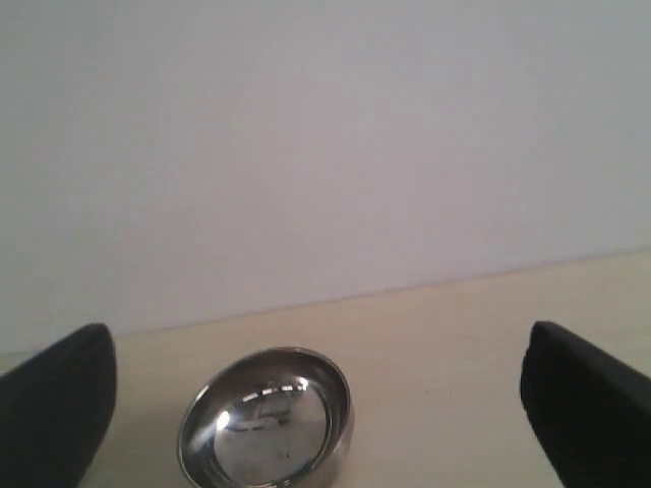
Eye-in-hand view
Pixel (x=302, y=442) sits 43.2 centimeters from the camera.
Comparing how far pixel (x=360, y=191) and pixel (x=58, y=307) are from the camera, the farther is pixel (x=58, y=307).
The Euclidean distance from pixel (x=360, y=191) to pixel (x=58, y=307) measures 40.2 centimeters.
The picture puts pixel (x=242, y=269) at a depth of 57.9 centimeters.
